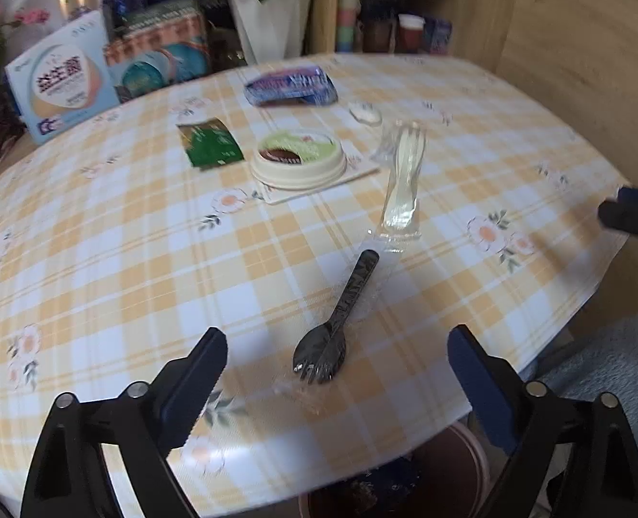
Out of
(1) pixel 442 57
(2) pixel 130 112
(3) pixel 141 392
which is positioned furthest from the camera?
(1) pixel 442 57

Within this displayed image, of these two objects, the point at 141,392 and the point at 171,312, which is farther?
the point at 171,312

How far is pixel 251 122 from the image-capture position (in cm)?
32.8

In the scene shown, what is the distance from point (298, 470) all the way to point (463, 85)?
628mm

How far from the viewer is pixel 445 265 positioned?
213 mm

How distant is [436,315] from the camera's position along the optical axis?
0.189 m

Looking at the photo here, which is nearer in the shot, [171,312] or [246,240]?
[171,312]

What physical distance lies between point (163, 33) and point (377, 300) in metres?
0.552

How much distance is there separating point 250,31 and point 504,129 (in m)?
0.496

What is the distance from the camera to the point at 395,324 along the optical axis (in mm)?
186

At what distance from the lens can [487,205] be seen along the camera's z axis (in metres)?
0.252

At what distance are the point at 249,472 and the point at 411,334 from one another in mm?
133

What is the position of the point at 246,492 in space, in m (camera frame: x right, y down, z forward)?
(-0.045, 0.138, 0.131)

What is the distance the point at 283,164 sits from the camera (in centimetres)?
23.7

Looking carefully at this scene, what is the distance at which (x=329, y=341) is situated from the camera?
0.175 m

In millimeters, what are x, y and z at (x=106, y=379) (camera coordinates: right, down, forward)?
(-149, 85, 154)

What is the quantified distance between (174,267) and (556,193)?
0.418m

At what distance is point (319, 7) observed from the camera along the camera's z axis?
17.37 inches

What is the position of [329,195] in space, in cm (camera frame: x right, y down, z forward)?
(0.9, -5.5, 25.3)

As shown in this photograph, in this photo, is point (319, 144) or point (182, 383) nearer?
point (182, 383)

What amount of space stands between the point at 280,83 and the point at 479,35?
2.046 feet

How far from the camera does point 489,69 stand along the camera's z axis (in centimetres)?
62.1

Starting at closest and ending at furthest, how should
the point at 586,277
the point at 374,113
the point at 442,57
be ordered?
the point at 586,277
the point at 374,113
the point at 442,57
